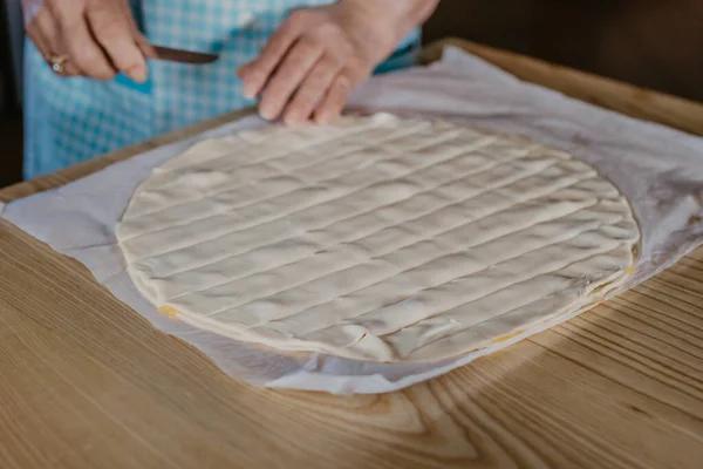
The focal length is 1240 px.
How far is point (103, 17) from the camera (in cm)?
123.5
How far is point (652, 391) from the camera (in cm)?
93.9
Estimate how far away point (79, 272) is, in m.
1.044
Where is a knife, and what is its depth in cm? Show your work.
Position in the image: (181, 55)
Opposite edges: (148, 53), (217, 59)
Apparent span = √((217 - 148)² + (59 - 53)²) = 69 px
Real span ≈ 7.2 cm
Depth = focal length · real span / apparent span = 1240 · 7.2 / 69 = 129.4 cm
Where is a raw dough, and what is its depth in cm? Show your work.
Position in the image: (374, 237)
Opposite edges: (117, 233), (637, 237)
Apparent span = √((637 - 117)² + (237 - 233)²) = 520 px
Real span ≈ 45.1 cm
Depth = focal length · real span / apparent span = 1240 · 45.1 / 520 = 107.5 cm
